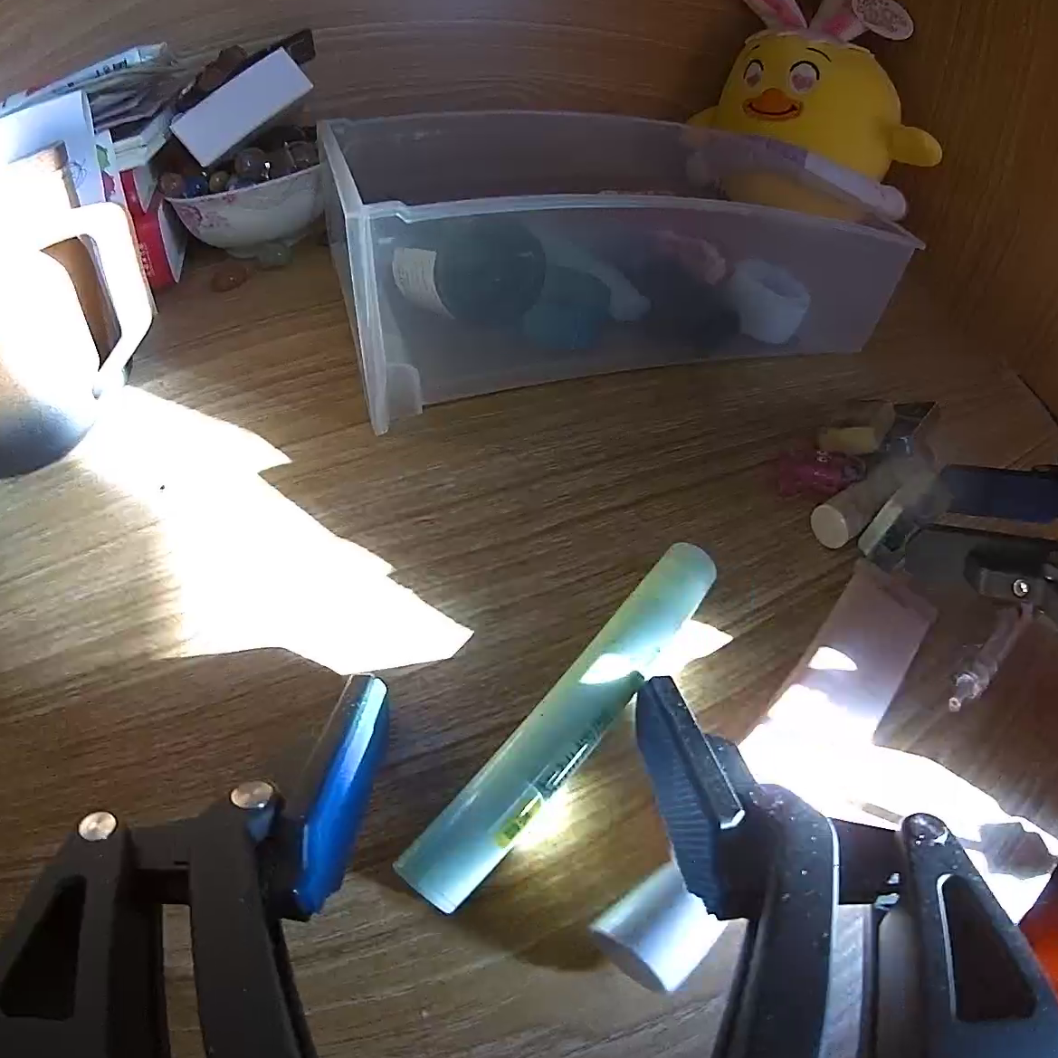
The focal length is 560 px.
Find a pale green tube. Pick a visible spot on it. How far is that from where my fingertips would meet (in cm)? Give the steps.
Where the fingertips would meet: pixel (513, 693), depth ~ 13.1 cm
Pale green tube: pixel (486, 818), depth ~ 10.0 cm
Forward = object depth - fingertip depth = 10.0 - 13.1 = -3.1 cm
Right of the fingertips ~ -0.5 cm
Down from the fingertips ~ 1.8 cm
Straight-line distance = sqrt(forward**2 + right**2 + down**2) = sqrt((-3.1)**2 + (-0.5)**2 + 1.8**2) = 3.6 cm
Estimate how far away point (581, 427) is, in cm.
18.7
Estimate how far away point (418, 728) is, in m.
0.124
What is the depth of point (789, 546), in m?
0.163
